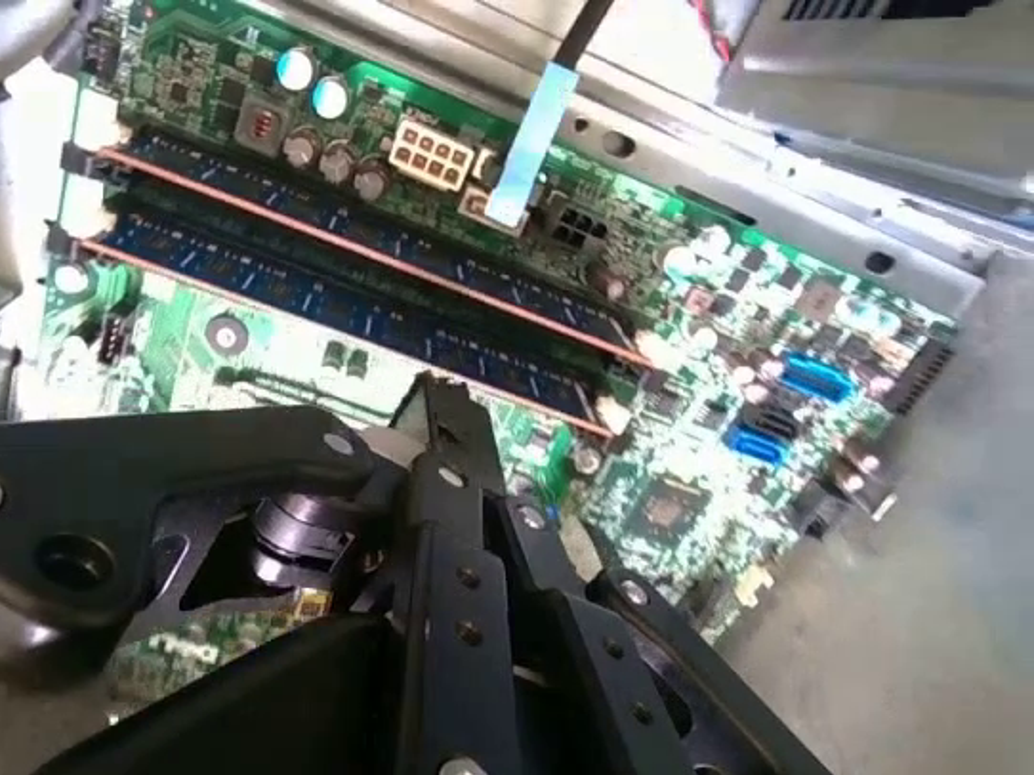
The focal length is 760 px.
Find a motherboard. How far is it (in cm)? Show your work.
Position in the image: (693, 382)
Endpoints: (65, 184), (878, 453)
Size in pixels = √((878 − 65)² + (453 − 184)²) = 856 px
True size ≈ 24.1 cm
Distance = focal length × true size ÷ size in pixels = 760 × 24.1 ÷ 856 = 21.4 cm
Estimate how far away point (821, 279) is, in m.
0.207
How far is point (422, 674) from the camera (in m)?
0.073
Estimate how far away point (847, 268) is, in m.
0.208
